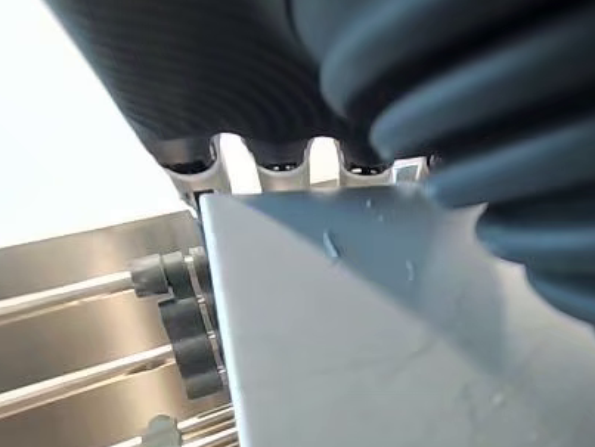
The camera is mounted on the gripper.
[request] Which is the more distant of pixel <176, 30> and pixel <270, 341>?
[A] pixel <176, 30>
[B] pixel <270, 341>
[reply] [B]
[request] Which is the more distant of pixel <331, 67> and pixel <498, 384>?
[A] pixel <331, 67>
[B] pixel <498, 384>
[reply] [B]
[request] please estimate depth for the cup wall at <420, 421>
[A] 84 mm
[B] 45 mm
[reply] [A]
[request] What is the distance between the cup wall at <420, 421> and pixel <315, 406>, measured point to point?
[A] 45 mm
[B] 21 mm
[C] 93 mm
[reply] [B]
[request] What's the distance from my viewpoint to pixel <135, 44>?
[A] 45 mm
[B] 71 mm
[reply] [B]
[request] Compute the depth of pixel <315, 406> in camera coordinates.
[A] 156 mm
[B] 27 mm
[C] 48 mm
[D] 87 mm
[reply] [D]
[request] How far is pixel <482, 443> from where the picture was taken?
[A] 82 mm
[B] 55 mm
[C] 37 mm
[reply] [A]
